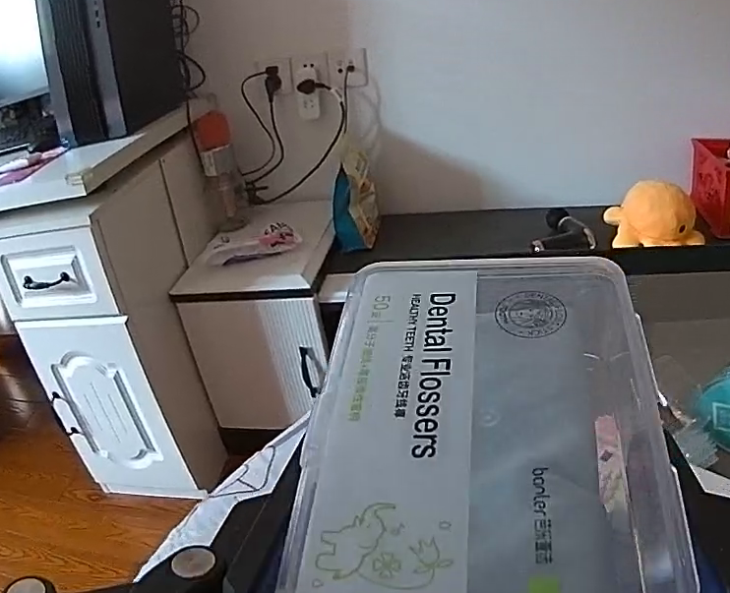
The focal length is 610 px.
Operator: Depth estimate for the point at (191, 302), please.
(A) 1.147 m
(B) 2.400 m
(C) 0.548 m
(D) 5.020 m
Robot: A
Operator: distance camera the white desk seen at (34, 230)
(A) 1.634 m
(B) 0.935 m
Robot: B
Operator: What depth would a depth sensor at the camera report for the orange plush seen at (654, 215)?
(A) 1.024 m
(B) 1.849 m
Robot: A
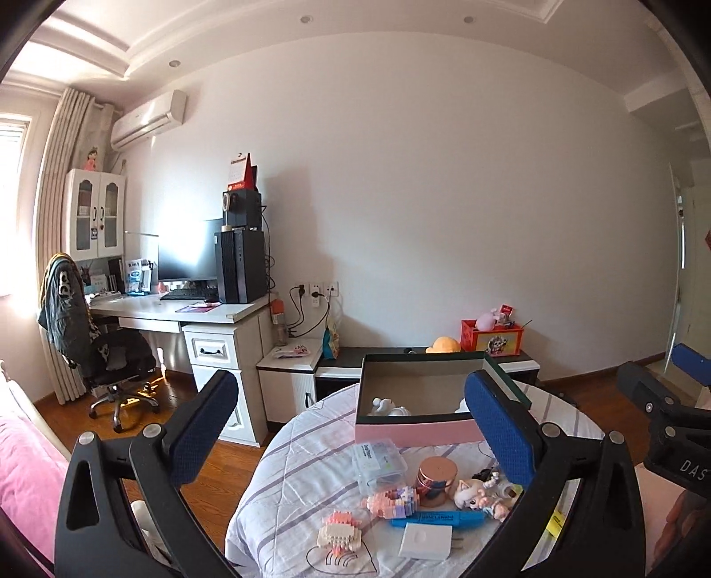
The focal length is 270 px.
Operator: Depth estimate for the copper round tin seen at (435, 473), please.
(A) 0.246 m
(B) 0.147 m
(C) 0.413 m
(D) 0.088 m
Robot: A
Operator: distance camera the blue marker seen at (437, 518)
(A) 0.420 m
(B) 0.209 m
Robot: B
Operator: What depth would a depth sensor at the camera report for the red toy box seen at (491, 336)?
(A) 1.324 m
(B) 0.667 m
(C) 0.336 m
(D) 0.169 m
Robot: A
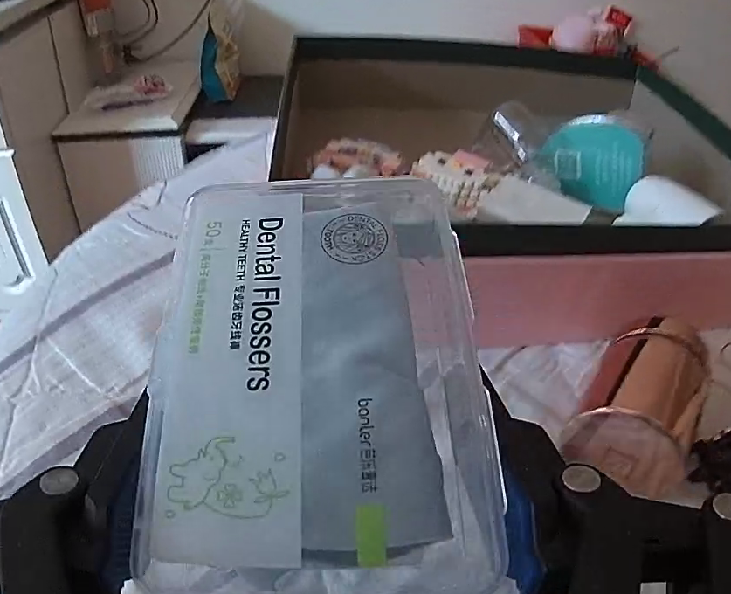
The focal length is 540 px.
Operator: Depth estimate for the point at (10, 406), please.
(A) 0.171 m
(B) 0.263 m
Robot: A
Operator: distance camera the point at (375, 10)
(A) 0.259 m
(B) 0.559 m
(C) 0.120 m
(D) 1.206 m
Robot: D
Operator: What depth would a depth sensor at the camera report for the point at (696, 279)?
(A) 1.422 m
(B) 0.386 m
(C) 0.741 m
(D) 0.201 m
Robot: D
